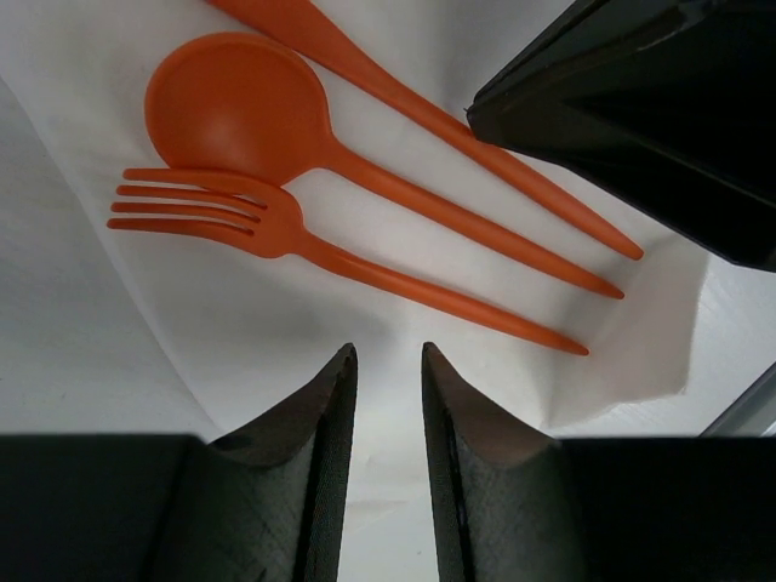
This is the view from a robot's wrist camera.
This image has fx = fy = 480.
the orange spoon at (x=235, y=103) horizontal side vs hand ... left
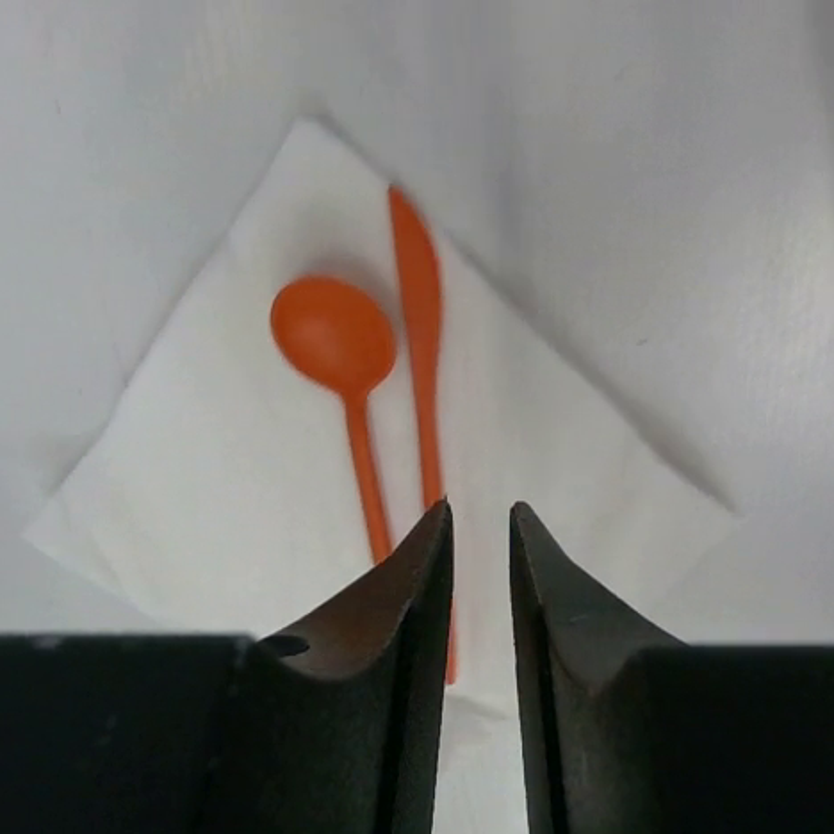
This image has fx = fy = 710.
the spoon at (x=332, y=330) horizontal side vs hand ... left
